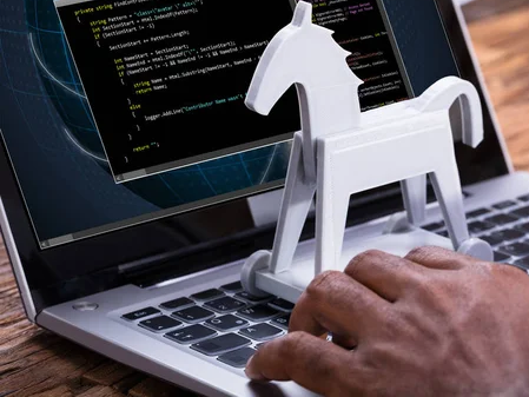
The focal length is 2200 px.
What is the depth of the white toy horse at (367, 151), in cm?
115.7
